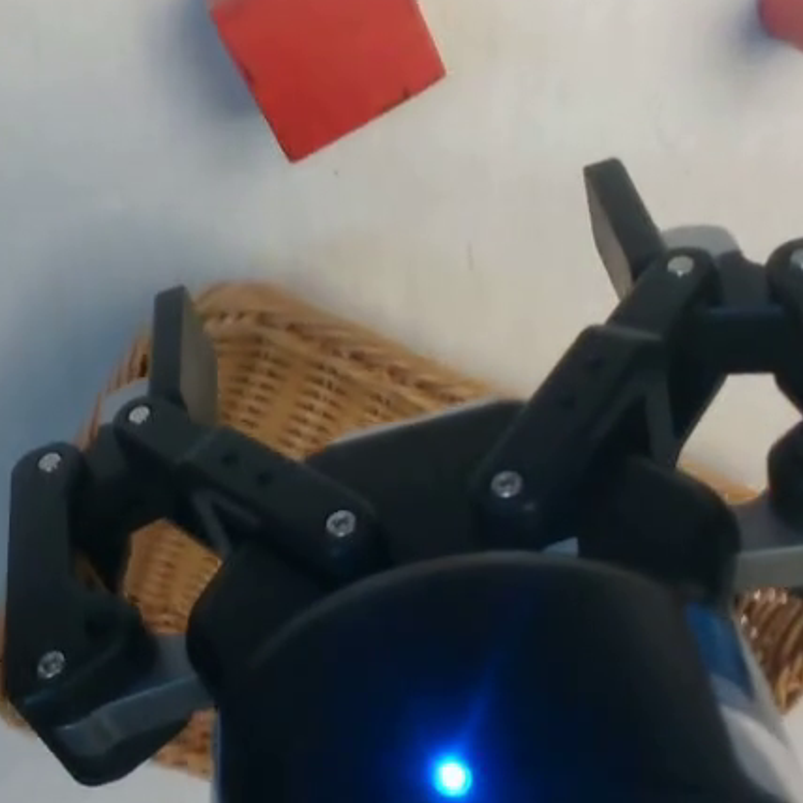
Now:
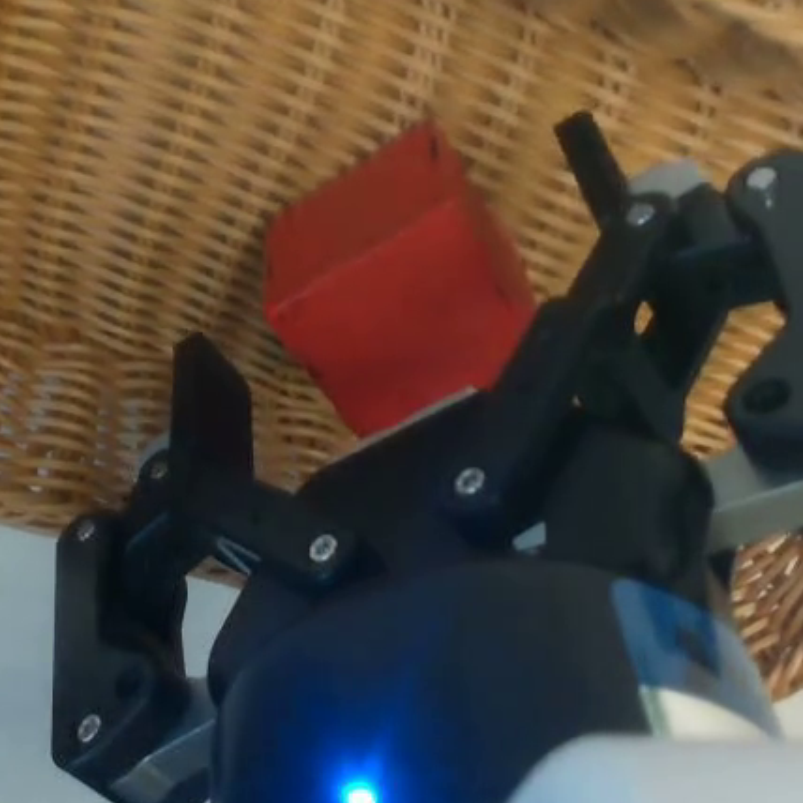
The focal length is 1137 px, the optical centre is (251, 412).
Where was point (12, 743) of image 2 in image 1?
out of view
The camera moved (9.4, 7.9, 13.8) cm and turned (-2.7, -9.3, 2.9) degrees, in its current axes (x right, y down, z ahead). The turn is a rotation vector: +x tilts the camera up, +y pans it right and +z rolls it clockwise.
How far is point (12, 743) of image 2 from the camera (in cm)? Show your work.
In image 1: out of view, so can't triangulate
Estimated depth ≈ 45.8 cm
